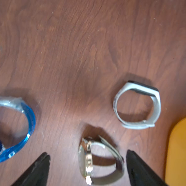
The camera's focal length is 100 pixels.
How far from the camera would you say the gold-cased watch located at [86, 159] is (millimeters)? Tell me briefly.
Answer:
Depth: 129mm.
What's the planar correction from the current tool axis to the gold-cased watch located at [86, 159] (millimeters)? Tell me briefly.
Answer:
Adjust 4mm to the left and 38mm down.
